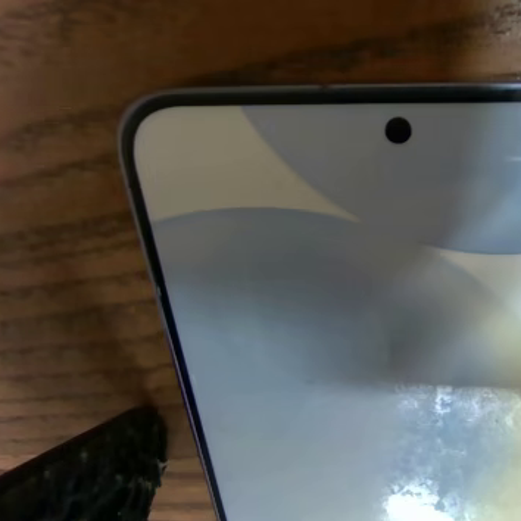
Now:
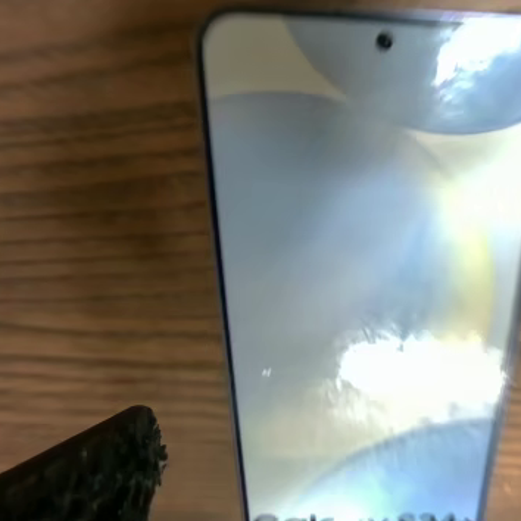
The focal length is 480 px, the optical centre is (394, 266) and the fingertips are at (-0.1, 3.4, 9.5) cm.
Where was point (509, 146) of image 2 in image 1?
out of view
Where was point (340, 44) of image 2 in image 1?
[332, 141]
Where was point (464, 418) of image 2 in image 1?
out of view
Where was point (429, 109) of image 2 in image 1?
[472, 222]
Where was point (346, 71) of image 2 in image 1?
[345, 177]
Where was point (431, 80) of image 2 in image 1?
[474, 182]
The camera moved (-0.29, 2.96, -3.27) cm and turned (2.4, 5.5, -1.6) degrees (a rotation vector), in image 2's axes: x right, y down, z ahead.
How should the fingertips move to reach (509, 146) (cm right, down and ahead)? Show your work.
In image 1: out of view, so can't triangulate
Depth by eye ≈ 10.3 cm
Right of the camera = (x − centre x) × depth / focal length = (509 − 394) × 10.3 / 480 = 2.5 cm
Down from the camera = (y − centre y) × depth / focal length = (146 − 266) × 10.3 / 480 = -2.6 cm
Offset = (right, down, depth) − fingertips = (2.5, -2.6, 10.3) − (-0.1, 3.4, 9.5) = (2.6, -6.0, 0.8) cm
Would the fingertips close on that exact spot? no
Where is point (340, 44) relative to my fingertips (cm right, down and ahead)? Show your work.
In image 1: (332, 141)
Lens distortion: small
Corrected for the turn = (332, 141) rotated by (-2.4, -5.5, 1.6) degrees = (289, 158)
Shift in y = 158 − 44 = 114 px
Pixels from centre = 158 − 266 = -108 px
Depth = (focal length × move down − pixels from centre × move ahead) / shift = (480 × 2.96 − (-108) × (-3.27)) / 114 = (1420.8 − 353.16) / 114 = 1067.64 / 114 = 9.4 cm
Right of the camera = (x − centre x) × depth / focal length = (340 − 394) × 9.4 / 480 = -1.1 cm
Down from the camera = (y − centre y) × depth / focal length = (44 − 266) × 9.4 / 480 = -4.3 cm
Offset = (right, down, depth) − fingertips = (-1.1, -4.3, 9.4) − (-0.1, 3.4, 9.5) = (-1.0, -7.7, -0.1) cm
Would the fingertips close on that exact spot? no
